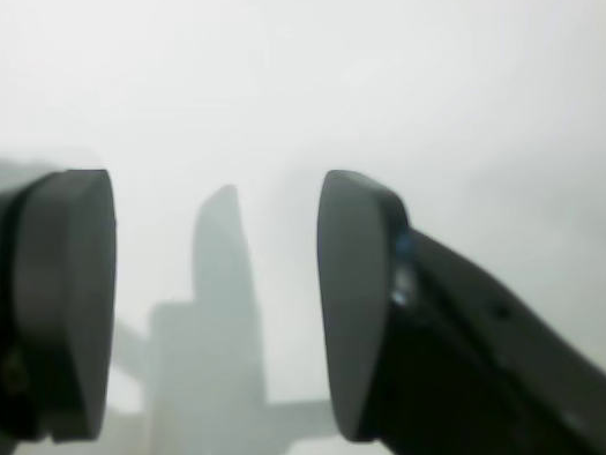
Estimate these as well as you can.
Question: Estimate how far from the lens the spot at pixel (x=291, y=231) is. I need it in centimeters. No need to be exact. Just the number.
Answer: 16

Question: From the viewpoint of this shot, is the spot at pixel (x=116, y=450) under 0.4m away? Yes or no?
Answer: Yes.

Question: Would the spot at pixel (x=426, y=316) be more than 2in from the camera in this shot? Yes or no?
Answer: Yes.

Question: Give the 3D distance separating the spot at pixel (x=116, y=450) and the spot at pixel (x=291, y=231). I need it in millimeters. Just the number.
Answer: 75

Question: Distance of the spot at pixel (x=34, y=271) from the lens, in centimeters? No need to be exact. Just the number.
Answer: 7

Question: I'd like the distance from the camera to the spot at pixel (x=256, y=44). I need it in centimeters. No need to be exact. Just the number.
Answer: 14

